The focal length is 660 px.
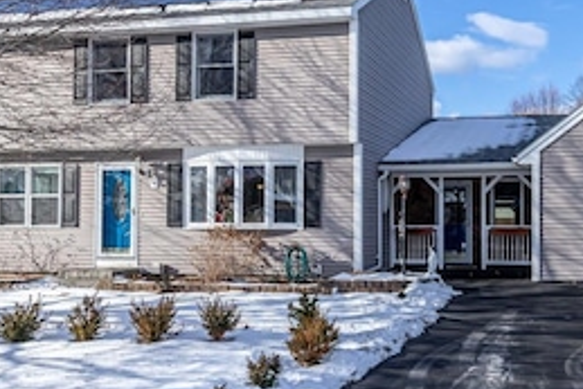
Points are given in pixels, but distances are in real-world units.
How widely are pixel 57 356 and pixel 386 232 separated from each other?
844cm

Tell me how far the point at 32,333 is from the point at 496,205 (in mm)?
9953

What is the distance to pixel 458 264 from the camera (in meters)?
14.9

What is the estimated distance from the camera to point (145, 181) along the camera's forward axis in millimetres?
14956

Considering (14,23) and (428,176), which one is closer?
(14,23)

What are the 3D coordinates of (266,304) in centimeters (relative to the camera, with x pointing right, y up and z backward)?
(-30, -170, -1038)

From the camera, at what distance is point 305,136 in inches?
527

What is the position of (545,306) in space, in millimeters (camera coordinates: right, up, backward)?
(3938, -1756, -9573)

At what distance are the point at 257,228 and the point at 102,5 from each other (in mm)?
5442

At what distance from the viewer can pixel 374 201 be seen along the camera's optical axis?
46.1 ft

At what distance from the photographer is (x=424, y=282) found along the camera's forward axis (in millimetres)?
11558

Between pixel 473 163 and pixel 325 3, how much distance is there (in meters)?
4.48

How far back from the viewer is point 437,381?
6.03 m

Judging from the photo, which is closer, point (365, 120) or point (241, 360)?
point (241, 360)

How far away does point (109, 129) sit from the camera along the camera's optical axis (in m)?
14.8

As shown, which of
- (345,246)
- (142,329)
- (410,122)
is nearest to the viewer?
(142,329)

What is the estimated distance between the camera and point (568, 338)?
7.37 meters

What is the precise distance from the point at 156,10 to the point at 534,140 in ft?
26.9

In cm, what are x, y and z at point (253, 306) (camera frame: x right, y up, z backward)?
(-49, -169, -1017)

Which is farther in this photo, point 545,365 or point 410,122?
point 410,122

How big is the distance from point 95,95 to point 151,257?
3651 mm

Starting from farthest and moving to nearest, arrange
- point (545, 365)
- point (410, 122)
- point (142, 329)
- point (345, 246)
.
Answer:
point (410, 122) → point (345, 246) → point (142, 329) → point (545, 365)

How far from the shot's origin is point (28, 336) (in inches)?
324
